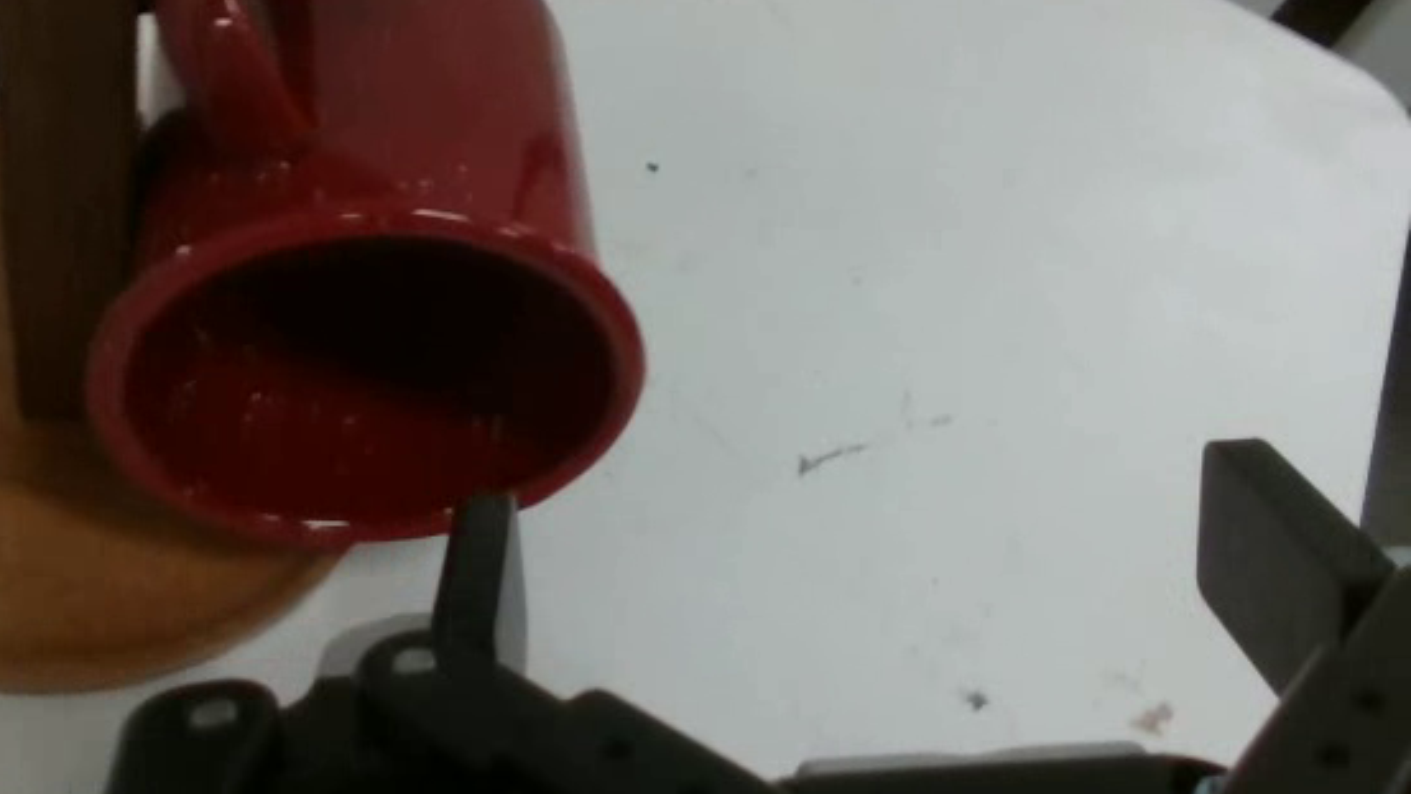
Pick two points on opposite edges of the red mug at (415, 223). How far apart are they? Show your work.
True span ≈ 8.1 cm
Opposite edges: (141, 186), (594, 248)
Apparent span = √((594 − 141)² + (248 − 186)²) = 457 px
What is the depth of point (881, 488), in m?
0.40
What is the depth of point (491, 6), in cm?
29.5
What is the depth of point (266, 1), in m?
0.26
